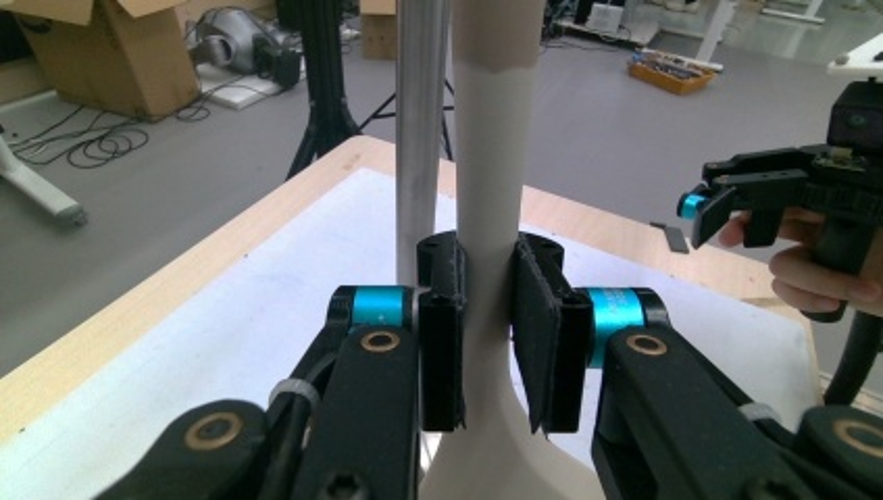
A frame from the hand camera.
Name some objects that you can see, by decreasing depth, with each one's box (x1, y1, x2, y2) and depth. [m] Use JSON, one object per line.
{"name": "cardboard box", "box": [360, 15, 398, 60], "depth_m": 2.540}
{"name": "black cable", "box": [175, 75, 287, 123], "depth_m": 2.010}
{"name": "black cable", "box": [12, 110, 148, 169], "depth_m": 1.723}
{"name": "cardboard box", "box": [0, 0, 198, 119], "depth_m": 1.711}
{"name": "black tripod", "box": [279, 0, 360, 179], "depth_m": 1.339}
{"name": "silver metal pole", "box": [396, 0, 450, 285], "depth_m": 0.157}
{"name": "black cable", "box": [258, 394, 312, 500], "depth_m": 0.062}

